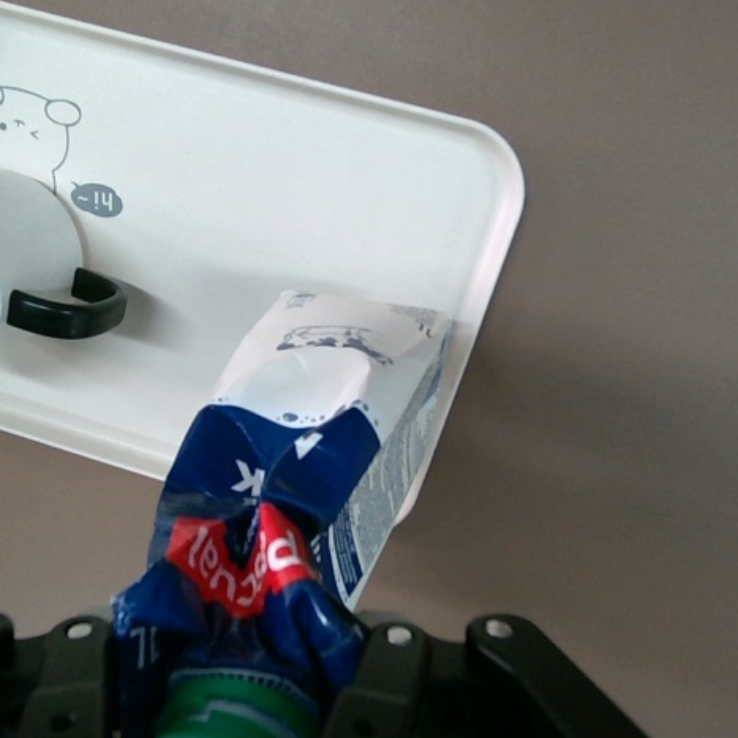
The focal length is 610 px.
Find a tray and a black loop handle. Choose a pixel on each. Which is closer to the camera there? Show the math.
Tray: at (220, 184), depth ≈ 30.4 cm
Black loop handle: at (38, 315), depth ≈ 25.6 cm
Compare the depths: 25.6 < 30.4
Answer: black loop handle
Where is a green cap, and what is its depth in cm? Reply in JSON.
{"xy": [210, 705], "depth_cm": 10.1}
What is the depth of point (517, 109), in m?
0.275
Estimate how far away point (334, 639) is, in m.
0.111
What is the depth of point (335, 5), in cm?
27.4
